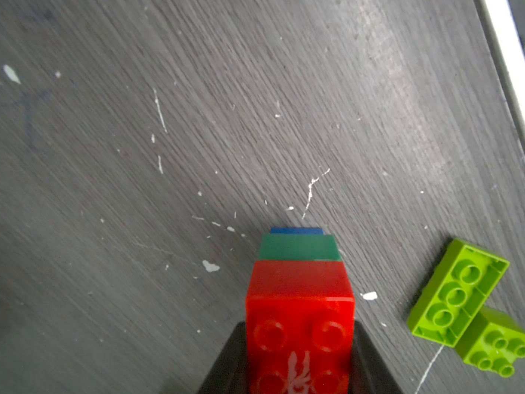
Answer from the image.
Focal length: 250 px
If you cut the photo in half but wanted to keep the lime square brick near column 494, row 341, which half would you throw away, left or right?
left

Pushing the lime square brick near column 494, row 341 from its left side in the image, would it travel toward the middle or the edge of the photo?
the edge

